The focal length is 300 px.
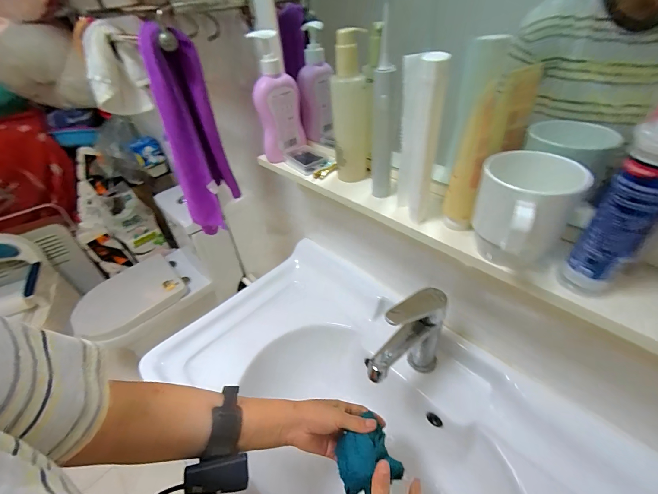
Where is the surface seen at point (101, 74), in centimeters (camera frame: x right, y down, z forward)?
(-53.6, -40.7, 71.9)

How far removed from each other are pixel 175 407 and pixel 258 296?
0.414m

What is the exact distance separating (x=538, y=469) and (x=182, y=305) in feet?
4.390

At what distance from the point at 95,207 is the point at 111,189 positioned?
0.159m

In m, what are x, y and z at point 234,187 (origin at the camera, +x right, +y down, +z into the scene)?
(-0.220, -0.139, 0.708)

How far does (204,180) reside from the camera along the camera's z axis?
0.630 meters

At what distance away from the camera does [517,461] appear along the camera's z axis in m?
0.472

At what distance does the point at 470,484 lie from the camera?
501 millimetres

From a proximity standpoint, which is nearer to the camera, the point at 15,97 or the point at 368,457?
the point at 368,457

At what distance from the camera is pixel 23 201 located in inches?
69.41

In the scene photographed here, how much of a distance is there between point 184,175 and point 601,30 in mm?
962

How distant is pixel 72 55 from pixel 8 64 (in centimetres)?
27.6

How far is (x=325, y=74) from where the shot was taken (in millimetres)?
560

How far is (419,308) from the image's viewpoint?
44.6 cm

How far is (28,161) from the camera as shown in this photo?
1775mm

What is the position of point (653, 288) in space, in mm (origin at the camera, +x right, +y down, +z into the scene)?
(309, 40, 290)

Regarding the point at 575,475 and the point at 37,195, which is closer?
the point at 575,475

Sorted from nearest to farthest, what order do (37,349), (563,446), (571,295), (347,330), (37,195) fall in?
(37,349) → (571,295) → (563,446) → (347,330) → (37,195)

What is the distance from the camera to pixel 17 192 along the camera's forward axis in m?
1.758

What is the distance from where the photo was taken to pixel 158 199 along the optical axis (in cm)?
143.0

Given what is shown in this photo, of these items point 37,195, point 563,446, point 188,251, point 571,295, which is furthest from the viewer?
point 37,195

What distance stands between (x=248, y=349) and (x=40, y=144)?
2.040 meters

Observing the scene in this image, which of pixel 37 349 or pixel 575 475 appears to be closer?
pixel 37 349
